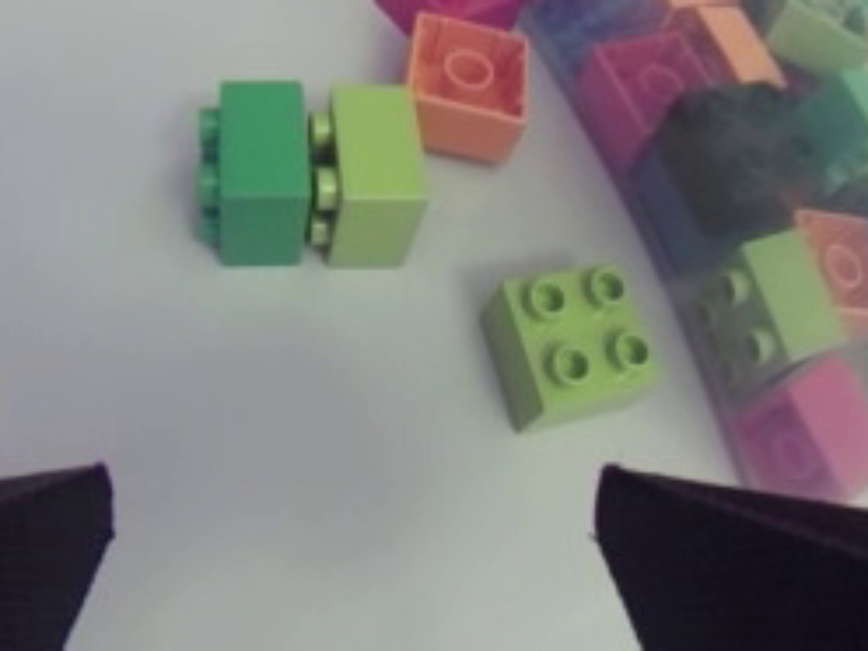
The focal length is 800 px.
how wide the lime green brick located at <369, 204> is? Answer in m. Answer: About 0.024 metres.
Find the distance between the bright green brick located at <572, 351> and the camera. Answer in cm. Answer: The depth is 17.0 centimetres.
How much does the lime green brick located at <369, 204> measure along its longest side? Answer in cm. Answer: Roughly 4.2 centimetres at its longest.
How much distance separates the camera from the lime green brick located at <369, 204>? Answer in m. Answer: About 0.170 metres from the camera.
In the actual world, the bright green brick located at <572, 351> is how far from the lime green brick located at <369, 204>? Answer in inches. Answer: Best guess: 2.1 inches.
